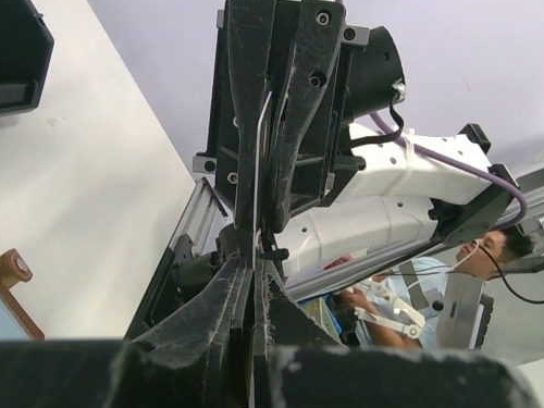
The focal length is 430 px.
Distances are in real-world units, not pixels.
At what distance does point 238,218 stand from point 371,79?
170mm

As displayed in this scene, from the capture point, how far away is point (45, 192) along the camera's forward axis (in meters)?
0.390

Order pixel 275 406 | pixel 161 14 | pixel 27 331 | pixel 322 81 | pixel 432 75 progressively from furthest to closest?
pixel 432 75
pixel 161 14
pixel 27 331
pixel 322 81
pixel 275 406

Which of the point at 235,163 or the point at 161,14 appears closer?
the point at 235,163

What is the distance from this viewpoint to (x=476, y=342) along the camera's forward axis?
69.3 centimetres

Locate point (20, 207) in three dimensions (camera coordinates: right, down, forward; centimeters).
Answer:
(-21.2, 0.3, 35.4)

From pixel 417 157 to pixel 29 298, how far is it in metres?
0.357

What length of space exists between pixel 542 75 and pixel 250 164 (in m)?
0.771

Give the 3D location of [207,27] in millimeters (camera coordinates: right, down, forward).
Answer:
(-106, -287, 699)

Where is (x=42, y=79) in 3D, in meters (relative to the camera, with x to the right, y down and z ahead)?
(-0.199, -0.108, 0.368)

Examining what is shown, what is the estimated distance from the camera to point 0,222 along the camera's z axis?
32.7 centimetres

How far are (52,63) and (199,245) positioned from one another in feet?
1.048

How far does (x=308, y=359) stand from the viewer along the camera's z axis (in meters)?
0.032

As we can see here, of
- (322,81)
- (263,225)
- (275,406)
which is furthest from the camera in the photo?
(322,81)

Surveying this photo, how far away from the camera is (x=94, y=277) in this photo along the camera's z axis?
406 millimetres

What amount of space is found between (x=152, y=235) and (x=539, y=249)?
0.620 meters

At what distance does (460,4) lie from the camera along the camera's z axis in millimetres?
690

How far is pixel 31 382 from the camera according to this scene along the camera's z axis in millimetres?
31

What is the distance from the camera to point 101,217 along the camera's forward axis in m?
0.458

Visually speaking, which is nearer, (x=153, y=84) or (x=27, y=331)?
(x=27, y=331)

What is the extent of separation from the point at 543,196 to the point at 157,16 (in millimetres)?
702

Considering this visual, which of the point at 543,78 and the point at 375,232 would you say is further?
the point at 543,78

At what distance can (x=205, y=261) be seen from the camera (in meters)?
0.533
